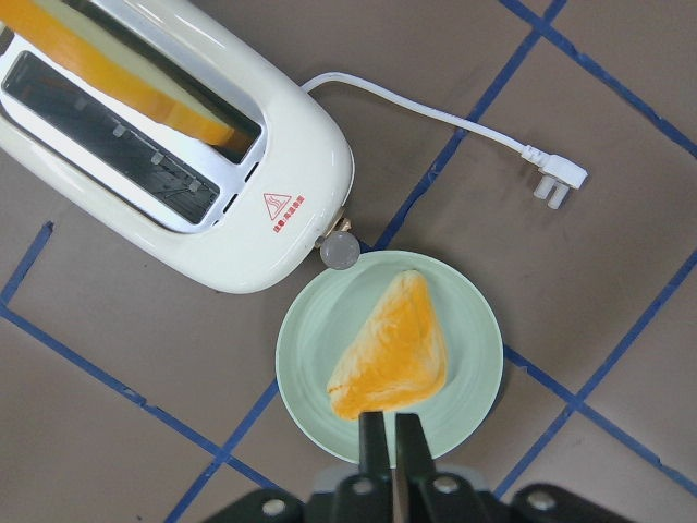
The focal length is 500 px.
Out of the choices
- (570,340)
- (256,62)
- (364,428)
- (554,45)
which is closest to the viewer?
(364,428)

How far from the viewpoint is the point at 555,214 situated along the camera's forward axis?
1.471ft

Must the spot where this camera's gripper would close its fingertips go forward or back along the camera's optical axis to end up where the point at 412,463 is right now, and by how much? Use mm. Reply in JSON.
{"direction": "back", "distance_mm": 35}

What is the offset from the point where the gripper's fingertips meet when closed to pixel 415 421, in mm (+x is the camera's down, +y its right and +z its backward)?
(-13, 7, 13)

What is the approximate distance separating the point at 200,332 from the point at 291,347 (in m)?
0.09

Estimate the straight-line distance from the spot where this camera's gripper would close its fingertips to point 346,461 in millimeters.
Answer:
355

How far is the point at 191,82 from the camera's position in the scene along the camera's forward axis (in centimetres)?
28.5

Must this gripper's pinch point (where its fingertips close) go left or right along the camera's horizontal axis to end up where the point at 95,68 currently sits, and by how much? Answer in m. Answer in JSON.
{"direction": "left", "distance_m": 0.119}

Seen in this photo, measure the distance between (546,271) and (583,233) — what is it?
4.7 centimetres

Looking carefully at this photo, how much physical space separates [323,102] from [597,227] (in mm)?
266

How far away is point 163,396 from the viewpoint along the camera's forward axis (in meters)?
0.47

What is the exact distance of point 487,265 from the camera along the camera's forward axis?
45.5 cm

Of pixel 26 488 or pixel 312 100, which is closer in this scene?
pixel 312 100

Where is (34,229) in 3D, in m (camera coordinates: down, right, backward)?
(-0.026, -0.286, -0.448)

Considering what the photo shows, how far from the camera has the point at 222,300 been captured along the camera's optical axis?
0.46m

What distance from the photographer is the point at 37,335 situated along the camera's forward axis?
463 millimetres

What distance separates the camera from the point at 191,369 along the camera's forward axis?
1.538 ft

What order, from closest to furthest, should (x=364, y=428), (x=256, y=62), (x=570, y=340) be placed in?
(x=364, y=428), (x=256, y=62), (x=570, y=340)

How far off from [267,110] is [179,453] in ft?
1.18

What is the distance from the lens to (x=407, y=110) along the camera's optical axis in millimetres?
433

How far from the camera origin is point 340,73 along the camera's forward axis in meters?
0.42

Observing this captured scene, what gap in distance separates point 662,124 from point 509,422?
0.988ft

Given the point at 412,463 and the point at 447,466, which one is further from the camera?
the point at 447,466

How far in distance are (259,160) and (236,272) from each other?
0.217ft

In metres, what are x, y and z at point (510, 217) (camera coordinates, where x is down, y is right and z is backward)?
(-0.036, 0.138, -0.448)

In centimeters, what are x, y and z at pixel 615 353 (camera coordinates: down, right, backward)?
(8.9, 24.4, -46.9)
